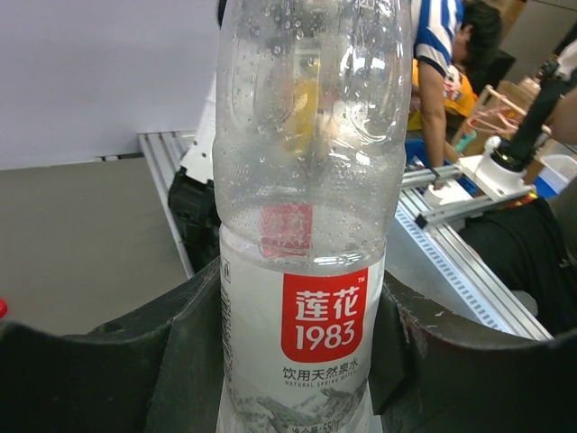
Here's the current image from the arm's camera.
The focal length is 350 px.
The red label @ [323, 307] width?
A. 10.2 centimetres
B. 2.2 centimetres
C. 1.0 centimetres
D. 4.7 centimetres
B. 2.2 centimetres
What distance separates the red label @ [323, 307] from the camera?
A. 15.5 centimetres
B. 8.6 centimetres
B. 8.6 centimetres
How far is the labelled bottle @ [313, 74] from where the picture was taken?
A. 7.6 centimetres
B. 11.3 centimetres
A. 7.6 centimetres
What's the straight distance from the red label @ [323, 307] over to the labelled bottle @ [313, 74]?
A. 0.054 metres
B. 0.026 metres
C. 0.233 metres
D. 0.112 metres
A. 0.054 metres
